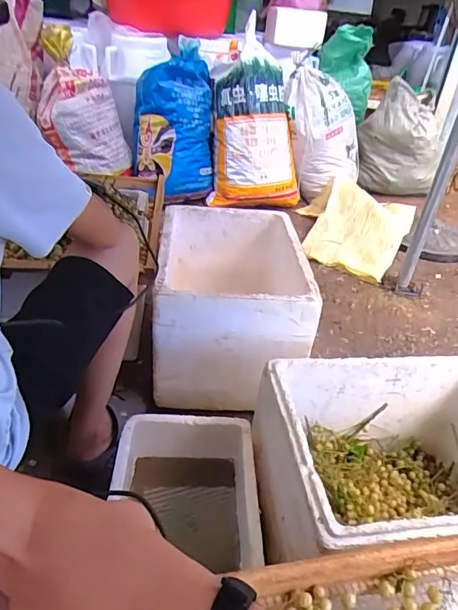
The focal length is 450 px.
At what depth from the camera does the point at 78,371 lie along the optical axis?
84.3cm

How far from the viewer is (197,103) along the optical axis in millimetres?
1877

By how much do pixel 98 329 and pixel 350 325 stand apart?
2.943 ft

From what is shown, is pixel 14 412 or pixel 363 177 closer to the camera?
pixel 14 412

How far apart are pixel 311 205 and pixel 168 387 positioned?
4.467ft

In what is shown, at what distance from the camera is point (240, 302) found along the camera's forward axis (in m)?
0.948

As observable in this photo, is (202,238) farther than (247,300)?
Yes

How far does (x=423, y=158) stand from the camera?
217.0 centimetres

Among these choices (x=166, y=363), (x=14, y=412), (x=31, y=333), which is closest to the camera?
(x=14, y=412)

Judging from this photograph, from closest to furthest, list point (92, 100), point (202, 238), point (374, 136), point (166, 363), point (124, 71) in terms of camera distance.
point (166, 363) → point (202, 238) → point (92, 100) → point (124, 71) → point (374, 136)

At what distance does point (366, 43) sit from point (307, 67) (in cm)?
37.0

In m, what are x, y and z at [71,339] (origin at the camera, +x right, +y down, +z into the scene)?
(-0.286, 0.062, 0.816)

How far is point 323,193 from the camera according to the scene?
2164 mm

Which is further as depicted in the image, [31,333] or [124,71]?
[124,71]

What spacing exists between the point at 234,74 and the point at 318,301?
140.3 cm

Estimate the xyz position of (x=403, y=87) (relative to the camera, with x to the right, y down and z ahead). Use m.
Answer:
(0.800, -0.995, 2.062)

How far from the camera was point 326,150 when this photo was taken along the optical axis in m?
2.048

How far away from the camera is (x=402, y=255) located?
5.844 ft

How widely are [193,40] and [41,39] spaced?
604 mm

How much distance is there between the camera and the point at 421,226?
1.537 meters

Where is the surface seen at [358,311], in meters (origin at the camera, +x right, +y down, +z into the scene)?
(0.430, 0.023, 1.495)

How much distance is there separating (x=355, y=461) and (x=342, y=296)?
751 millimetres

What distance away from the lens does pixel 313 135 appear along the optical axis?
6.599ft
